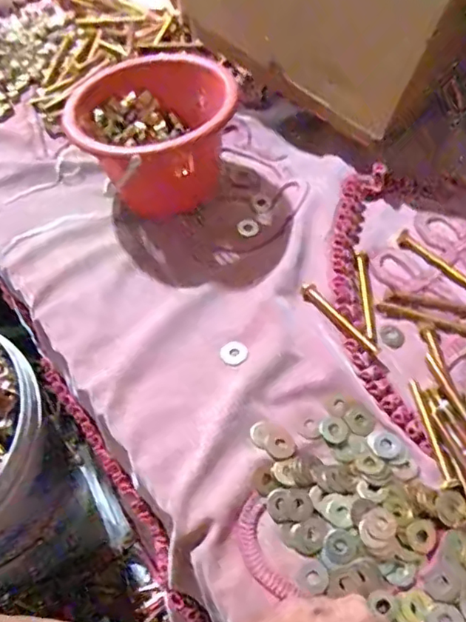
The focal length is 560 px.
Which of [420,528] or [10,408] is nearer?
[420,528]

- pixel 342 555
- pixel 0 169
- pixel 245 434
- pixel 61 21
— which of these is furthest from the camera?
pixel 61 21

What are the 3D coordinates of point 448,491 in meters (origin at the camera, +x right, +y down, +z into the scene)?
(0.178, 0.150, 0.452)

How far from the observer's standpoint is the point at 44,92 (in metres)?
0.774

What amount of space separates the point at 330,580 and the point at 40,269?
42.5 cm

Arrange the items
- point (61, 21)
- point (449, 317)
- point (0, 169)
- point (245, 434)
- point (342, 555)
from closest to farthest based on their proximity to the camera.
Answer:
point (342, 555)
point (245, 434)
point (449, 317)
point (0, 169)
point (61, 21)

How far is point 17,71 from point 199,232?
1.245ft

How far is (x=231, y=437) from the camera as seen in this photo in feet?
1.601

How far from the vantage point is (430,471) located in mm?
471

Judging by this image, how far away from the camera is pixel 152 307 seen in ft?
1.871

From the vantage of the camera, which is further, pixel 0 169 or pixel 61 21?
pixel 61 21

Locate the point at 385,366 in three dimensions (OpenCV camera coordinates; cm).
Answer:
(14.3, 5.3, 52.4)

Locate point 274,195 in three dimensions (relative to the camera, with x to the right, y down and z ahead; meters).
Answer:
(0.049, -0.132, 0.670)

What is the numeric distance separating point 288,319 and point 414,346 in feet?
0.407

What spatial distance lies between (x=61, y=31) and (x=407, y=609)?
844 millimetres

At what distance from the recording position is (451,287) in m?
0.582

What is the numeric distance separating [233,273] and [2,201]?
288 millimetres

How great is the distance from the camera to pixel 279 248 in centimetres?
61.5

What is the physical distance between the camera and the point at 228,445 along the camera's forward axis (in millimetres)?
483

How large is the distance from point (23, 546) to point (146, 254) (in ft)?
1.355

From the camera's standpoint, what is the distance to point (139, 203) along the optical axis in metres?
0.644

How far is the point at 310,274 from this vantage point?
1.916ft

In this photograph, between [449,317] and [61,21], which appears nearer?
[449,317]
